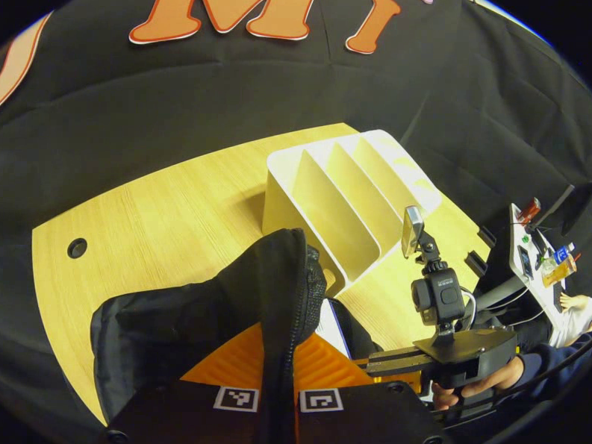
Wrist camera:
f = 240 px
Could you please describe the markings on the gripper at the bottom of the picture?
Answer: There are two square black-and-white fiducial markers, one on each side of the gripper.
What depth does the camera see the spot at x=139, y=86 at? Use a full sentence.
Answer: The spot at x=139, y=86 appears at a camera distance of 0.296 m.
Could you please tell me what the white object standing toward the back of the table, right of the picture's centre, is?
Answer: A divided organiser or file rack
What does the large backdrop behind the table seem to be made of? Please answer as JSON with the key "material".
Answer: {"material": "fabric"}
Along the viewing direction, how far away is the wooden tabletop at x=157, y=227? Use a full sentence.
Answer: Along the camera's viewing axis, the wooden tabletop at x=157, y=227 is 0.420 m out.
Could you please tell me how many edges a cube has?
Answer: 12 edges
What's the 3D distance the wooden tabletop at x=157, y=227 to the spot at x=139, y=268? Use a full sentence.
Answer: The straight-line distance between the wooden tabletop at x=157, y=227 and the spot at x=139, y=268 is 0.103 m.
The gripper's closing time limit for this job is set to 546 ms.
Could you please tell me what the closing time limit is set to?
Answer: 546 ms
